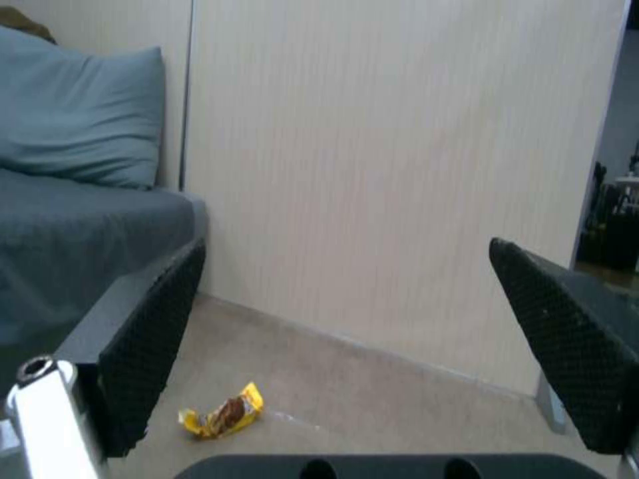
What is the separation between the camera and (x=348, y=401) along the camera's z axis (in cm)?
86.1

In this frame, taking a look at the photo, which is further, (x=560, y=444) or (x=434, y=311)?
(x=434, y=311)

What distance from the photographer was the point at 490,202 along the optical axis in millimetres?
975

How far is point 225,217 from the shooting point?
1.23 m

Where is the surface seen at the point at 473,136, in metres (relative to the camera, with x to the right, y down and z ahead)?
(0.451, -0.235, 0.960)

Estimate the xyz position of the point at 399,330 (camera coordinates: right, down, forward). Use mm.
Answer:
(268, 227, 1113)

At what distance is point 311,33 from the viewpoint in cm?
104.6

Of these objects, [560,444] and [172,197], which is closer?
[560,444]

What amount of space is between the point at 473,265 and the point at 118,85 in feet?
4.16

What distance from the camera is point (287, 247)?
1.18 meters

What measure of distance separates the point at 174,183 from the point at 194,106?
235mm

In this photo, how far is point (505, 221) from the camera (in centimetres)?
96.9

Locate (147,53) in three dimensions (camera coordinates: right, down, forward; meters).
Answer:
(-0.628, -0.512, 1.167)

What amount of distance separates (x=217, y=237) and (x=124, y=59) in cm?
57.0

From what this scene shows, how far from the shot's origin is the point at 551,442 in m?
0.85

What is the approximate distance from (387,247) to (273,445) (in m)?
0.60

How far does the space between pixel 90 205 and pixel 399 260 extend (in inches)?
34.74

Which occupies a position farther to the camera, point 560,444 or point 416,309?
point 416,309

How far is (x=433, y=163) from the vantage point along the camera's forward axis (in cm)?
100.5

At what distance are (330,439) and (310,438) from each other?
4.5 centimetres

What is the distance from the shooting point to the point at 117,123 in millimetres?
1086
